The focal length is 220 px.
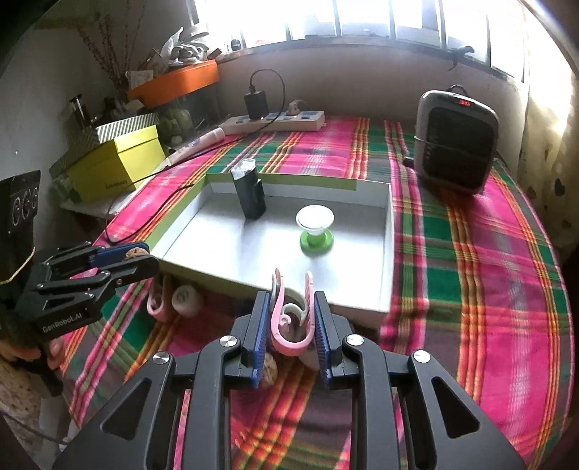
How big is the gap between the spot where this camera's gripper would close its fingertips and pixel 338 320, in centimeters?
4.2

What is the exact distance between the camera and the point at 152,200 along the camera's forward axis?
34.3cm

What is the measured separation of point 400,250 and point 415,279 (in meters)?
0.035

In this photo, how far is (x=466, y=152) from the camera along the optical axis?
19.5 centimetres

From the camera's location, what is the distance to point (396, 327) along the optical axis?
0.153 m

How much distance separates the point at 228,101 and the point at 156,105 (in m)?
0.236

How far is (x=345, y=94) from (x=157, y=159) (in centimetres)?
51.0

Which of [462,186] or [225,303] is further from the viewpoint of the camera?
[462,186]

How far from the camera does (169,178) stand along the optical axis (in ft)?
1.269

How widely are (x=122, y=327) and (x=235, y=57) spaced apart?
0.713m

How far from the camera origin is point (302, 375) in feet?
0.466

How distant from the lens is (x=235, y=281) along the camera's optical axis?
160 millimetres

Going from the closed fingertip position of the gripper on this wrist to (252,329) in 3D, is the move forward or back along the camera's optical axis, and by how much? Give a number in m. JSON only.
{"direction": "back", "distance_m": 0.041}

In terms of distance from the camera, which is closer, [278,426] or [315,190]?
[278,426]

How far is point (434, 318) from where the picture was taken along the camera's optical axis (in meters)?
0.149

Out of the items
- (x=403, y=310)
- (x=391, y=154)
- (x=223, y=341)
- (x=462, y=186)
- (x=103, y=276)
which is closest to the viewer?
(x=223, y=341)

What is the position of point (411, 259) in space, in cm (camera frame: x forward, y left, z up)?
(19.2, -11.9, -1.6)

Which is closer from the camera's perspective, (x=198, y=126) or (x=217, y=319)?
(x=217, y=319)

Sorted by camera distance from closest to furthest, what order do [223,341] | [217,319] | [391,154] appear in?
1. [223,341]
2. [217,319]
3. [391,154]

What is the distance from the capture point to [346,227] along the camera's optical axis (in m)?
0.229

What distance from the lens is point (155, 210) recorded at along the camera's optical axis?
1.041 ft

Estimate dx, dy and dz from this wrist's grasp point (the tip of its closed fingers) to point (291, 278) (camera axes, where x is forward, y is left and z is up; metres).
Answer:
(0.069, -0.002, 0.004)

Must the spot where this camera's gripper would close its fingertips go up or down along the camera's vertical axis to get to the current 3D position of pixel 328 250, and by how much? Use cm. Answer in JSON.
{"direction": "up", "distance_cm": 2.9}

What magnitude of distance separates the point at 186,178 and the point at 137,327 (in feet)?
0.918

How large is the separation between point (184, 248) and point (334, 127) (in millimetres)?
394

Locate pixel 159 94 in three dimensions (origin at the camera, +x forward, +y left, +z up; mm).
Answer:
(424, 343, 397)

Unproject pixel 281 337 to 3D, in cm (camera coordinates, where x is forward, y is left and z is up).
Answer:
(10.1, 0.3, -4.6)
